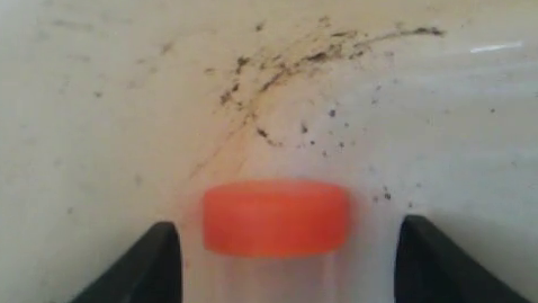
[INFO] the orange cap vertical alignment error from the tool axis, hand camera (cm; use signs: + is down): -1.3
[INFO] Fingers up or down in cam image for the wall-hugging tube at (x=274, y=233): up
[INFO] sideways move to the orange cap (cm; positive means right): -0.7
